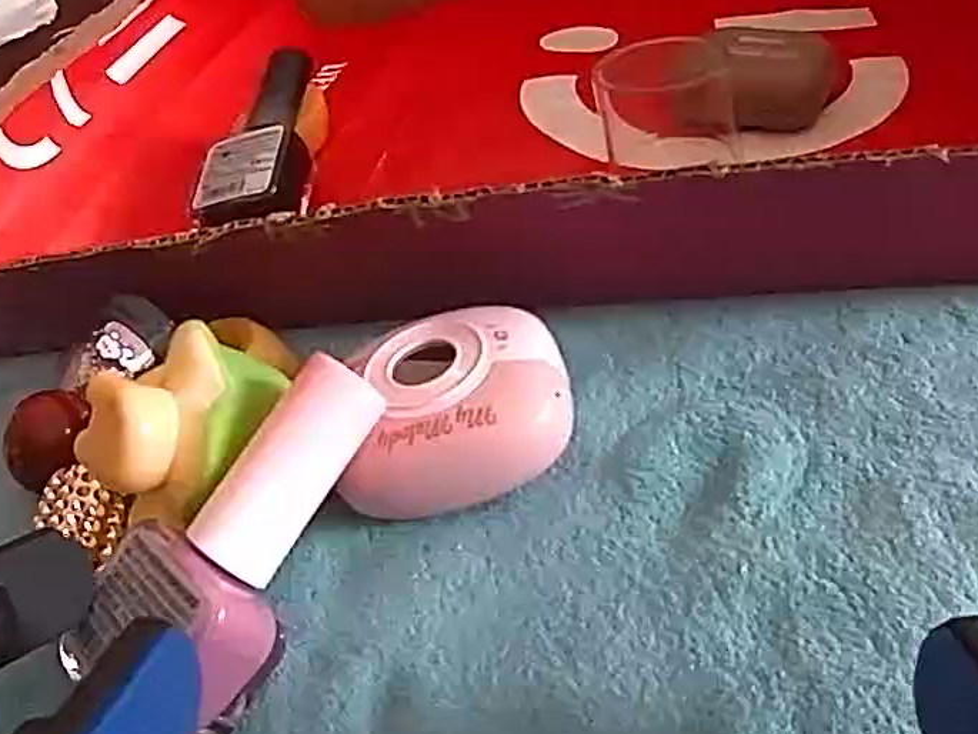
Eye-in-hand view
1. Checking: how far is the teal fleece blanket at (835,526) from my camera right now in m?
0.149 metres
2. What gripper opening do I need for the pink case in m?
0.039 metres
3. What distance separates the lilac polish bottle from the camera in m?
0.143 metres
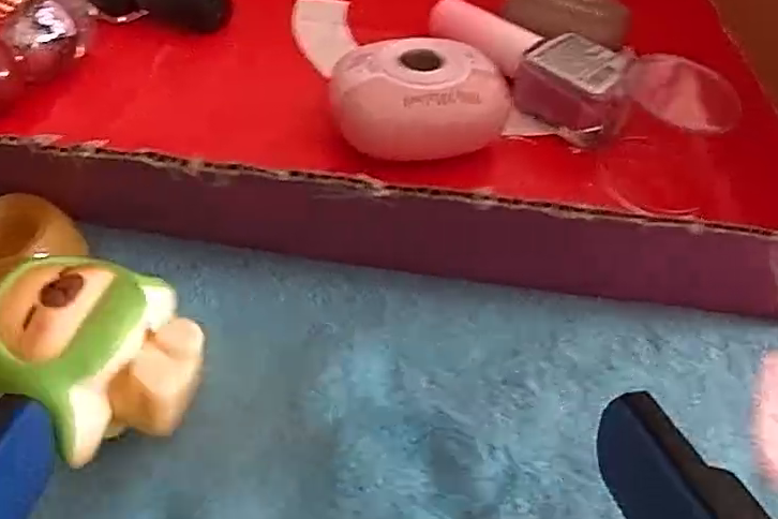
4. Checking: how far is the box from my camera right now in m?
0.138 metres
5. What distance separates the pink case from the camera in m?
0.175 metres
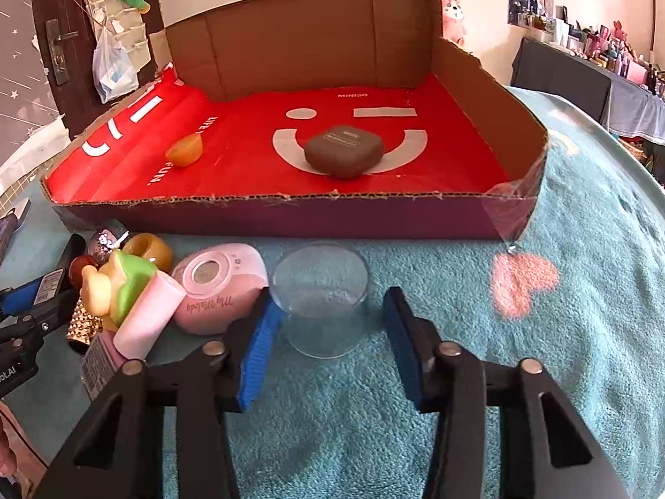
6. Checking: how far is the cardboard box from my camera right now in m?
0.137 metres
7. What distance separates the brown case from the camera in m?
0.189 metres
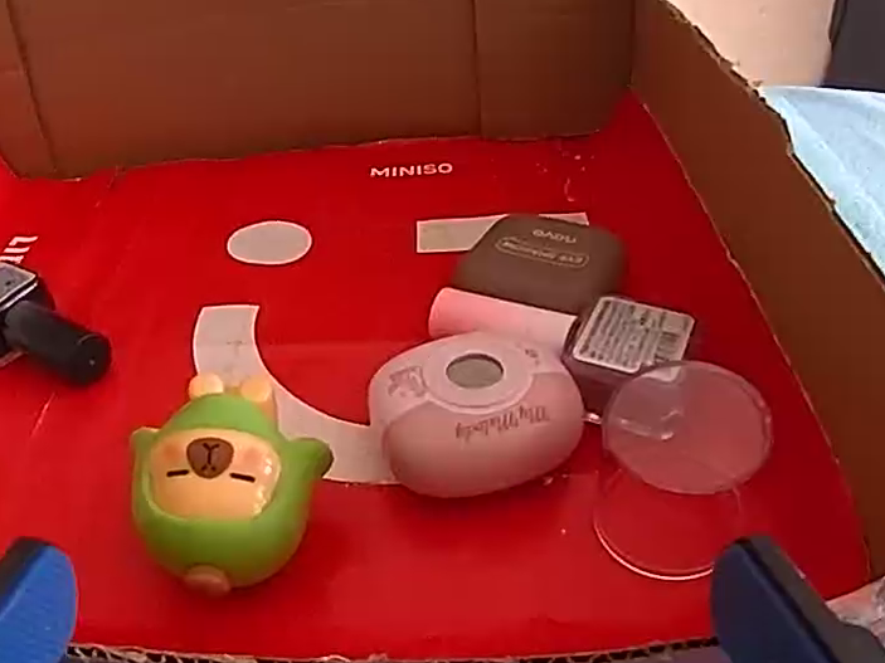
8. Checking: how far is the pale pink oval case from my camera right now in m?
0.175 metres
9. What distance separates the brown rounded box from the camera in m?
0.232 metres
